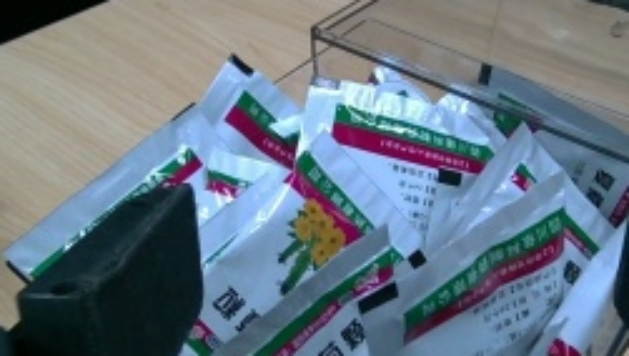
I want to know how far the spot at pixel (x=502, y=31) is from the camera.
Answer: Approx. 36.2 centimeters.
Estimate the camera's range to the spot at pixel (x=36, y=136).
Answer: Approx. 36.7 centimeters.
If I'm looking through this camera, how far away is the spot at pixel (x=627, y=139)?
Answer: Approx. 16.9 centimeters.
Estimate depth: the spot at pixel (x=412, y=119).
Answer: Approx. 18.8 centimeters.
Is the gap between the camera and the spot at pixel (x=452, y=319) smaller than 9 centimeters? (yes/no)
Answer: No.
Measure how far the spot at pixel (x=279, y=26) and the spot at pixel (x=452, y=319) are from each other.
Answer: Approx. 36.2 centimeters.
